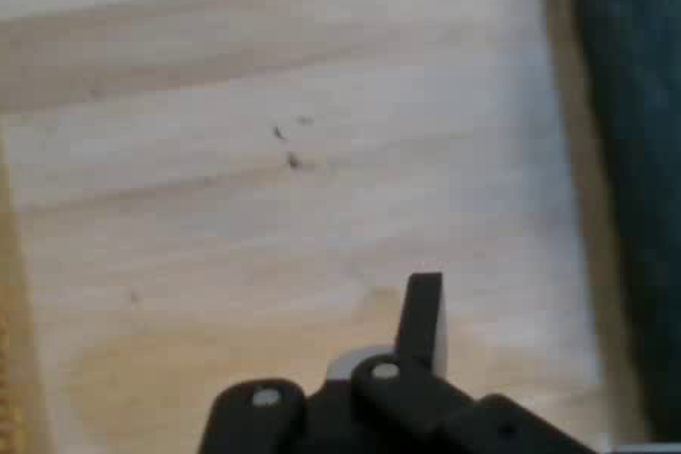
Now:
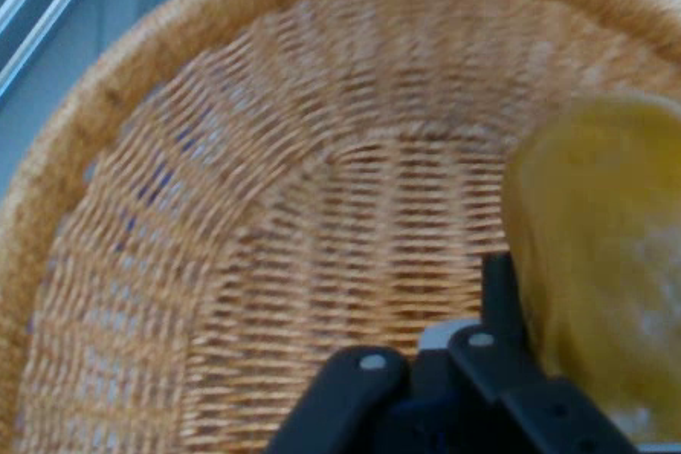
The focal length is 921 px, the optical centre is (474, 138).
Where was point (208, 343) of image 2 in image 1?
out of view
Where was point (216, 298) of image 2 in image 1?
out of view
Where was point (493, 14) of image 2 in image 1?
out of view
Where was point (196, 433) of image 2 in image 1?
out of view
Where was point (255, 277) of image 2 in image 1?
out of view
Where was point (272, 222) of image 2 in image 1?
out of view
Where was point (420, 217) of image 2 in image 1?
out of view
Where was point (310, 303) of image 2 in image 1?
out of view
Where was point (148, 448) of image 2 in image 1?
out of view
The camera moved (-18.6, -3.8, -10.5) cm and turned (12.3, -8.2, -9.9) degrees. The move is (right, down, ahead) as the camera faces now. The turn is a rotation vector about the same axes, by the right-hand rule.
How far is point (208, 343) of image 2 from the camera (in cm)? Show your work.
Match in image 1: out of view, so can't triangulate
Depth by eye ≈ 33.4 cm
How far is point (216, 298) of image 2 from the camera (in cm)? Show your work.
Match in image 1: out of view, so can't triangulate
Depth by eye ≈ 34.0 cm
